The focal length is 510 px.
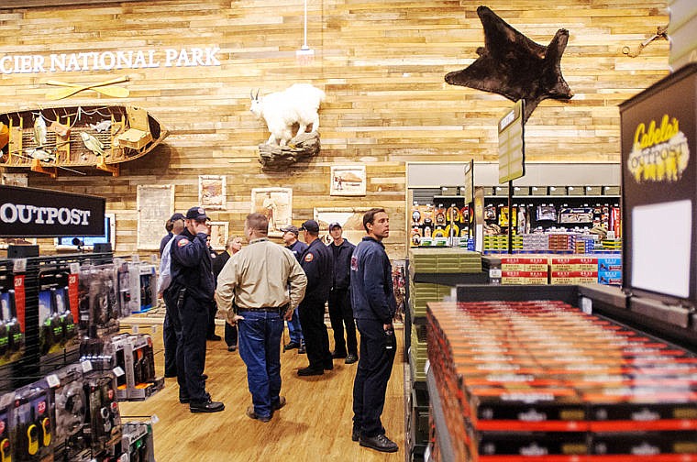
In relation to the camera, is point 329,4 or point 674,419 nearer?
point 674,419

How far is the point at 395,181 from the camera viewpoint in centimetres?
847

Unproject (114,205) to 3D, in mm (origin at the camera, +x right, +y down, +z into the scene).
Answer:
(-4068, -438, 8883)

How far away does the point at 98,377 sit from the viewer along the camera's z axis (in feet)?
7.79

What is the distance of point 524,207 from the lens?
796 centimetres

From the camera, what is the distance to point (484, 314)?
4.14 ft

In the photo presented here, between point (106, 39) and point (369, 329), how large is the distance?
812cm

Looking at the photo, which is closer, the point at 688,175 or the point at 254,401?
the point at 688,175

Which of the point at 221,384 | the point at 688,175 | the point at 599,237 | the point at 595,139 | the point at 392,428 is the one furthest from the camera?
the point at 595,139

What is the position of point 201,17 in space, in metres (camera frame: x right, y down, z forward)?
(-2.56, -3.72, 8.91)

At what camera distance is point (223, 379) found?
5.41 meters

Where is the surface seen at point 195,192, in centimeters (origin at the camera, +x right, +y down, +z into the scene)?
(-262, -67, 878)

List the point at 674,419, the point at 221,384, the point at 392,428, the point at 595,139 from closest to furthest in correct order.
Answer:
the point at 674,419 < the point at 392,428 < the point at 221,384 < the point at 595,139

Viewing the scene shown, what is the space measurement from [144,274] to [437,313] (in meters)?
2.17

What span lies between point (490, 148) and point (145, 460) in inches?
279

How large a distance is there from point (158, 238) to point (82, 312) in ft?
21.8

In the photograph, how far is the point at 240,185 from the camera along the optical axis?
8.73 m

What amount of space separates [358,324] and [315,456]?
37.9 inches

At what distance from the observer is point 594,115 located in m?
8.34

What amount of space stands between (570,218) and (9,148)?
928 cm

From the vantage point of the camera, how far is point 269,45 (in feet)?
28.6

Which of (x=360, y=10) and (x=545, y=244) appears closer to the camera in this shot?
(x=545, y=244)

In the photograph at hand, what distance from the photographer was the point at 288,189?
28.2 feet
